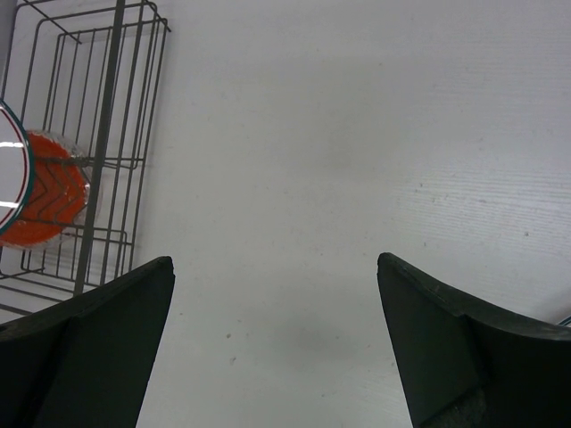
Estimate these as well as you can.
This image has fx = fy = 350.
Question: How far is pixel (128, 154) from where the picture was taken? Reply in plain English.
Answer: Roughly 49.0 centimeters.

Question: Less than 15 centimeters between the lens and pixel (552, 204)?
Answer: Nope.

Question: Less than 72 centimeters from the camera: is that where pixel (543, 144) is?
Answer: Yep.

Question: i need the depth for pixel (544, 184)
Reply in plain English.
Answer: Somewhere near 31.4 centimeters.

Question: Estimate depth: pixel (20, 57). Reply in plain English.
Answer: I'd estimate 59.6 centimeters.

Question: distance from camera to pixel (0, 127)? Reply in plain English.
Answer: Estimated at 36.6 centimeters.

